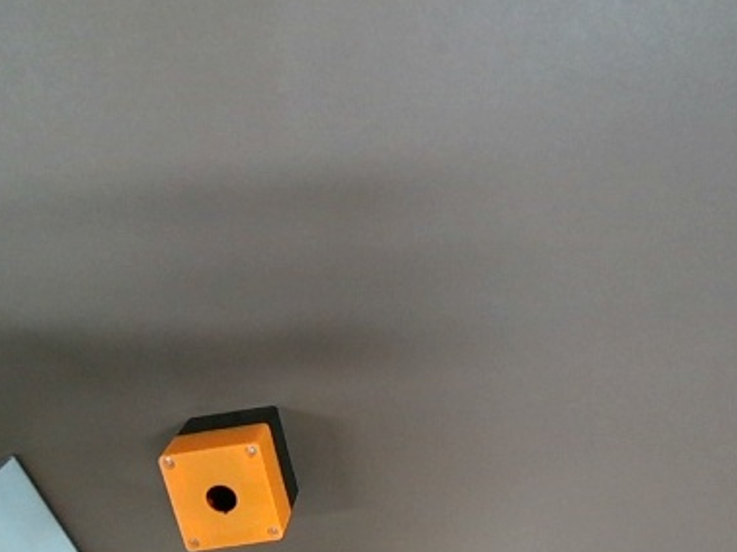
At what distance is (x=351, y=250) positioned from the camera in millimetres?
543

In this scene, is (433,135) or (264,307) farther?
(264,307)

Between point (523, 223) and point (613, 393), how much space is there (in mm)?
148

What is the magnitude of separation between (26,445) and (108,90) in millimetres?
283

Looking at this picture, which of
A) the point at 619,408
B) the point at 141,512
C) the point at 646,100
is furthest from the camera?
the point at 141,512

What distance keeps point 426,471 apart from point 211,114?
0.305m

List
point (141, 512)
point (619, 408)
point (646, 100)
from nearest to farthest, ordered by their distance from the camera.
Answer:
point (646, 100), point (619, 408), point (141, 512)

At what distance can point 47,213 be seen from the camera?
559mm

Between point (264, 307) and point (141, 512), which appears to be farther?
point (141, 512)

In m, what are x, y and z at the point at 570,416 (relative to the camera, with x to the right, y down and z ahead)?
(0.154, 0.107, 0.558)

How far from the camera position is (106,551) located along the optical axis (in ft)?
2.057

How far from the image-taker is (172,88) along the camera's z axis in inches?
20.77

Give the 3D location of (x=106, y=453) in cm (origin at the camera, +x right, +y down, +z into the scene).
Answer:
(-20.3, 13.9, 60.3)

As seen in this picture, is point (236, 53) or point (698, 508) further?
point (698, 508)

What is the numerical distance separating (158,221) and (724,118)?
39.6 centimetres

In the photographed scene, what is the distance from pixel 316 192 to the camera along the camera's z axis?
535 millimetres

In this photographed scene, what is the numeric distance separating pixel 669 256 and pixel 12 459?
1.703ft

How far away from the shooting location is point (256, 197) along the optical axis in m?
0.540

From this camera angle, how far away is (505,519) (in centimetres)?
58.5

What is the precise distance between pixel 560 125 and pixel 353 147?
5.54 inches

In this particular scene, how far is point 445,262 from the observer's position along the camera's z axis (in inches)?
21.18

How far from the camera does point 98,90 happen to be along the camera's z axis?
53.3 centimetres

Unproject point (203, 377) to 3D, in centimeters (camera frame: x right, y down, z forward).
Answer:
(-12.2, 7.7, 57.9)
